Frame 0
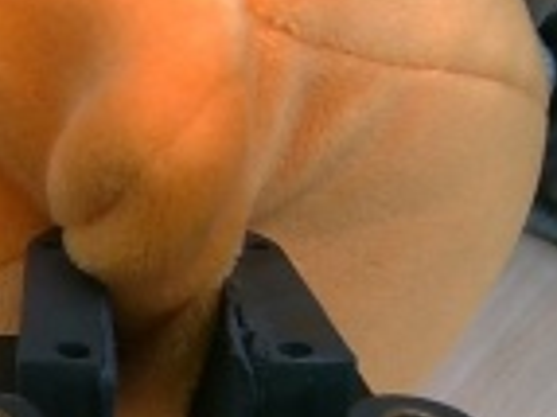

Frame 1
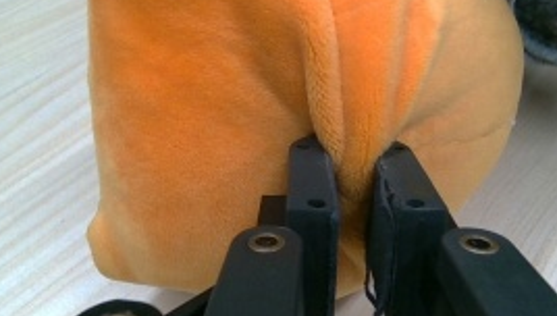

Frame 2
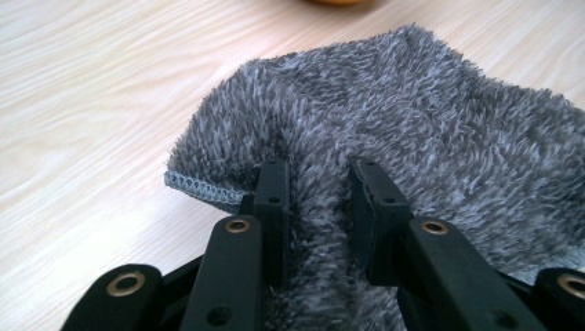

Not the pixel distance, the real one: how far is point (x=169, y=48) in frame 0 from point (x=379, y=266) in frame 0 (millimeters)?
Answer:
52 millimeters.
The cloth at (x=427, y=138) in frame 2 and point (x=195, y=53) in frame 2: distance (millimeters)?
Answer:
170 millimeters.
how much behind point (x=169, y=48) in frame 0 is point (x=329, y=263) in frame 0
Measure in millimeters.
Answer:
32 millimeters.
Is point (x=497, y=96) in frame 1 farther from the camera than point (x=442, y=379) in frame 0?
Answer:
No.
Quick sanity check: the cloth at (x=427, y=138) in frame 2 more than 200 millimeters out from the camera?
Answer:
No.
